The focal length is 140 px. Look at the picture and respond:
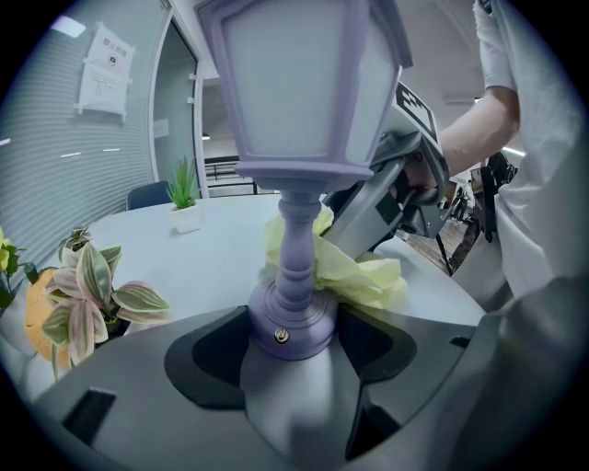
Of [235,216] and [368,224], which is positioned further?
[235,216]

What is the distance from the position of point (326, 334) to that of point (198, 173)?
7.149 feet

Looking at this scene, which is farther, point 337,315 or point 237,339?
point 337,315

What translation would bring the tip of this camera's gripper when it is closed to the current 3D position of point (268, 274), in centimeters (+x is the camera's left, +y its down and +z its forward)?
(3.6, -1.0, 4.1)

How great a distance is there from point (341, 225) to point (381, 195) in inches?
1.32

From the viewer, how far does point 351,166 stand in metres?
0.040

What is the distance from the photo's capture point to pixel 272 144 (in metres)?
0.037

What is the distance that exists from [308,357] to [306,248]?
81 millimetres

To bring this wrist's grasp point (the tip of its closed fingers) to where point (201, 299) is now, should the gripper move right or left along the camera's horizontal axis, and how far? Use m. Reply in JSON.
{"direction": "left", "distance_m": 0.097}

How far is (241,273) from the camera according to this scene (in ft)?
0.487

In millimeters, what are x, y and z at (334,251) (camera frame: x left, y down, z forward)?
(-25, 10, 81)

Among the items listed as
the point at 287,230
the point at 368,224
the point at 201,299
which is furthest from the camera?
the point at 201,299

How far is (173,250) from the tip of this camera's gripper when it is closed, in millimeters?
202

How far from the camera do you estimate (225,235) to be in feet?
0.726

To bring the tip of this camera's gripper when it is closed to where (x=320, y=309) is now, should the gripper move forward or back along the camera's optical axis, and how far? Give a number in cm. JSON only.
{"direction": "back", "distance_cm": 2.9}

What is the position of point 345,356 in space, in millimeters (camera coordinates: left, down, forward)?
(-38, 89, 79)

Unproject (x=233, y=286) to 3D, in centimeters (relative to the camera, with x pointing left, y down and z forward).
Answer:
(6.2, 5.3, 13.2)

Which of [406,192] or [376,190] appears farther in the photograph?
[406,192]

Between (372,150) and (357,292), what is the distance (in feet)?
0.283

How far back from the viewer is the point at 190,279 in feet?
0.432

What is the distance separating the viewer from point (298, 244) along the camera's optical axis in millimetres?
61

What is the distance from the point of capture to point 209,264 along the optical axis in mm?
156

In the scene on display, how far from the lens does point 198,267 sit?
0.149 meters

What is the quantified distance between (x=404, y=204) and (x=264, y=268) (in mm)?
170

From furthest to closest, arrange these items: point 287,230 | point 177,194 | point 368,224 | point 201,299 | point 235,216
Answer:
point 235,216, point 177,194, point 201,299, point 368,224, point 287,230

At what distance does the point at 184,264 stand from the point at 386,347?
210 millimetres

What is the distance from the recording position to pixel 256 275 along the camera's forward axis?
5.84 inches
